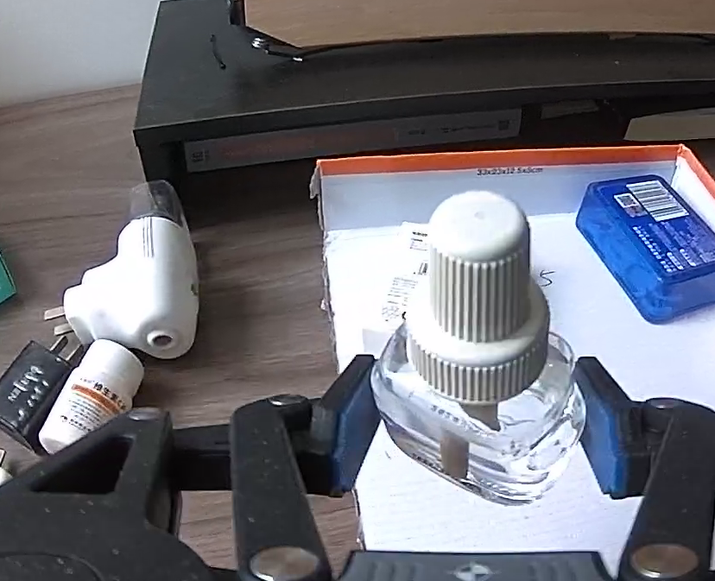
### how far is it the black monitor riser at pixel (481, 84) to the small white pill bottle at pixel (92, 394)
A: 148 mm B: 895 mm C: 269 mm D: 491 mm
C

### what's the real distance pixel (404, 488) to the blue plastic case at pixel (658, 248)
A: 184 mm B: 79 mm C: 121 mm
A

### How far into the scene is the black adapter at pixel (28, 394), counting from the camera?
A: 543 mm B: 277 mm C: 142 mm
B

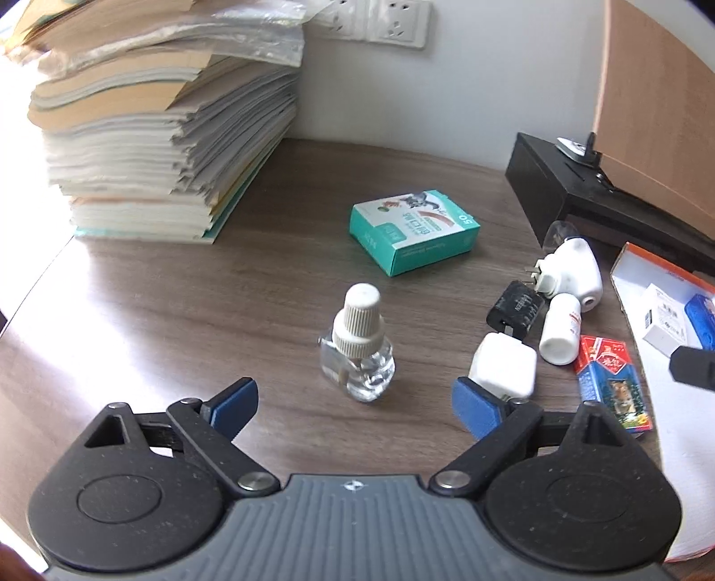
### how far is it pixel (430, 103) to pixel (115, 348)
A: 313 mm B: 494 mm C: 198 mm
B

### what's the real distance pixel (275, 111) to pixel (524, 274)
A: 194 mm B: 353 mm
B

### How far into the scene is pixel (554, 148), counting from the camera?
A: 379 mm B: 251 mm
A

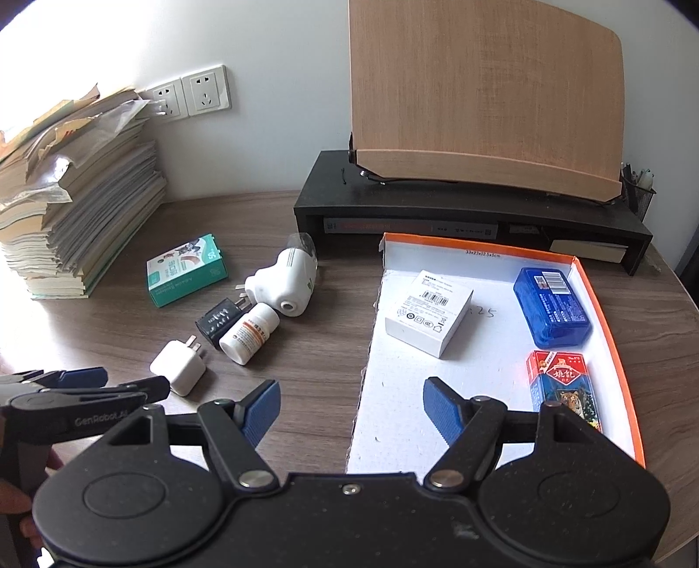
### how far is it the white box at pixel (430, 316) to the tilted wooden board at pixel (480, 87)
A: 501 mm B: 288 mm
B

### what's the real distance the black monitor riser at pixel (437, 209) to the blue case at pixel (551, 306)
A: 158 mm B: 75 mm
A

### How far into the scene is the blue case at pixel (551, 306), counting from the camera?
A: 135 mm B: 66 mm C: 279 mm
C

